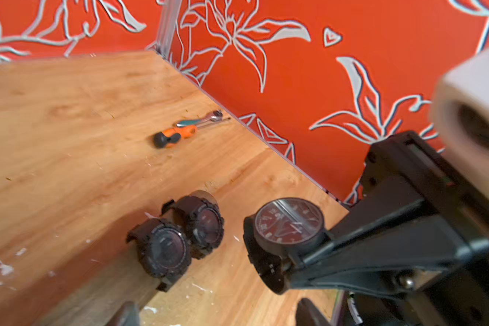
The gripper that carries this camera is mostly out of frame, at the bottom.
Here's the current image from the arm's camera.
How far apart sideways are the gripper tips and the screwdriver at (166,139), and in what direction? No need to be exact.
=> Left 3 inches
After a 40 inches push forward along its pointing axis, is the end effector still shy of the screwdriver at (166,139)?
=> No
